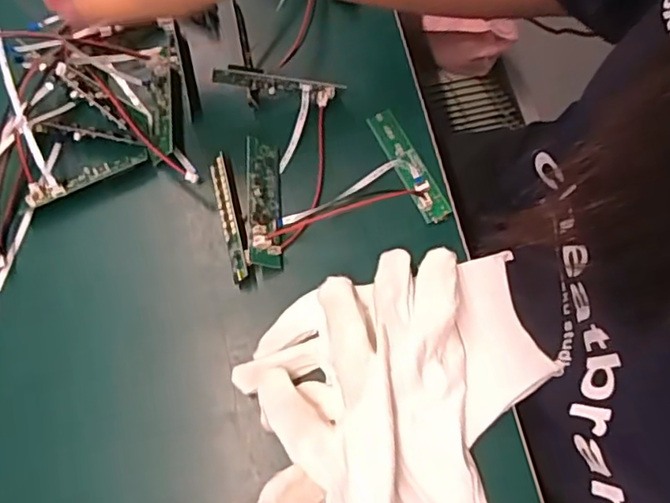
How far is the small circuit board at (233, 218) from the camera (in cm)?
36.1
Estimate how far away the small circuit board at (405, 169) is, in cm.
37.0
